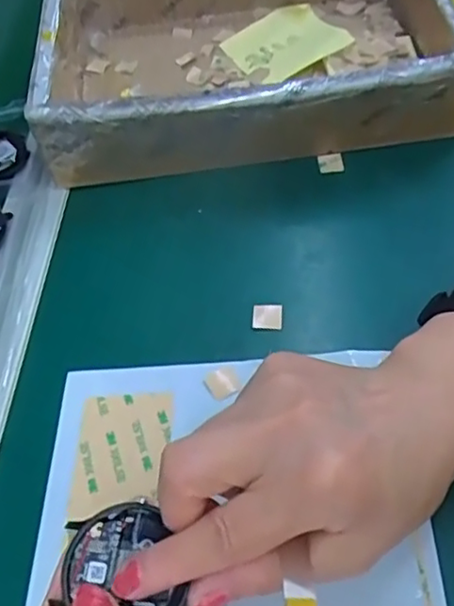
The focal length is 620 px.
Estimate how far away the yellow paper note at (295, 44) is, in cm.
45.2
